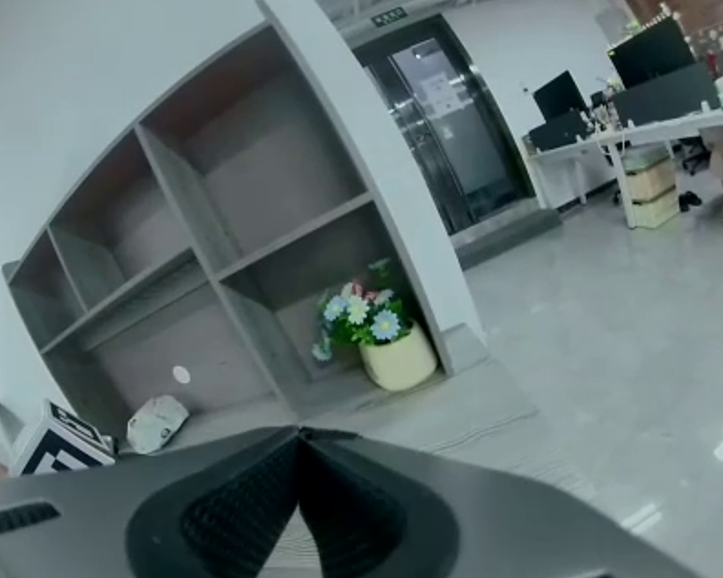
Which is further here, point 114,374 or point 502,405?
point 114,374

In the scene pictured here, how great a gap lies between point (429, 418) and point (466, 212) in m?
3.24

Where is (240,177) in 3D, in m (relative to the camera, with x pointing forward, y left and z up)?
(0.445, 0.215, 0.208)

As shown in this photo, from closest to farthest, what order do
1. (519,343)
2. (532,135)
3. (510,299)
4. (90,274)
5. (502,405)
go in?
(502,405), (90,274), (519,343), (510,299), (532,135)

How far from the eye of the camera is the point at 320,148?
1.428ft

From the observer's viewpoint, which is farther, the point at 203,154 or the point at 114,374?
the point at 114,374

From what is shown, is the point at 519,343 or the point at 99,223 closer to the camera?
the point at 99,223

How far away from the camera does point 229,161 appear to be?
43.5 centimetres

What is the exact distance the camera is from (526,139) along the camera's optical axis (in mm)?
2796

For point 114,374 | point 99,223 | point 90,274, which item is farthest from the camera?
point 114,374

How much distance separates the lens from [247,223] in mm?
467

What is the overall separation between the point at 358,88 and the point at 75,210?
607 millimetres

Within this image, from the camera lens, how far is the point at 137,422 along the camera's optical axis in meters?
0.45

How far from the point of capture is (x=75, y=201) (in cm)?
33.2

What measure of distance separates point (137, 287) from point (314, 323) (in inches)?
13.75

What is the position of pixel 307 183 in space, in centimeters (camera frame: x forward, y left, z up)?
(45.2, 8.9, 18.5)

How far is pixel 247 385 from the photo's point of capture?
0.56 m

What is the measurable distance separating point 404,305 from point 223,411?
1.573ft

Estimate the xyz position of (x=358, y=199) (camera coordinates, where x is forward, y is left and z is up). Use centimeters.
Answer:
(33.8, 0.1, 11.2)

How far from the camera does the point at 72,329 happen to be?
1.246 ft

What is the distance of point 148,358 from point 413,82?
3.58m

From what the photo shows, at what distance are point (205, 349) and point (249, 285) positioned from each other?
22.2 centimetres

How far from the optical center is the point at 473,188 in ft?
10.16
